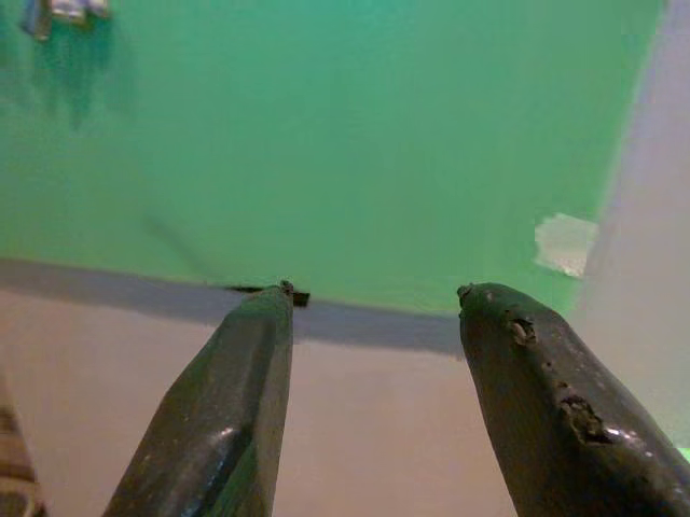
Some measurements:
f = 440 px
Operator: What's the depth of the surface at (583, 103) in this frame? No need to be exact. Tell me briefly.
Robot: 11 inches.
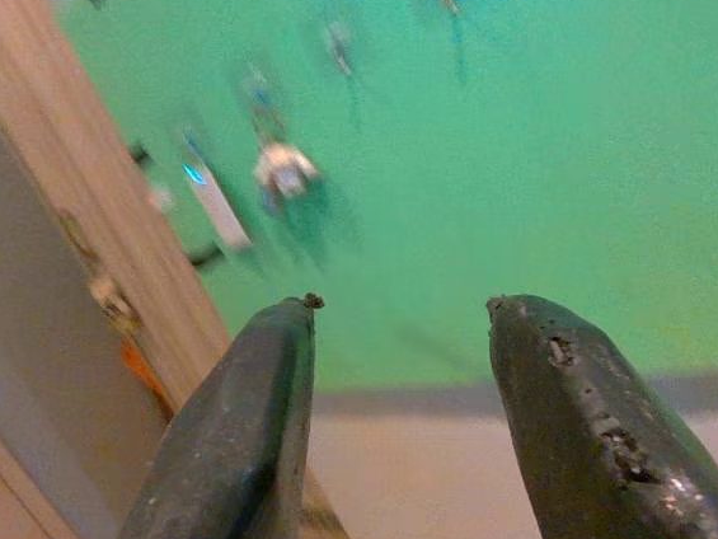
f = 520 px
Operator: What's the depth of the surface at (644, 65) in this frame? No need to be exact. Tell me briefly.
Robot: 11 inches.
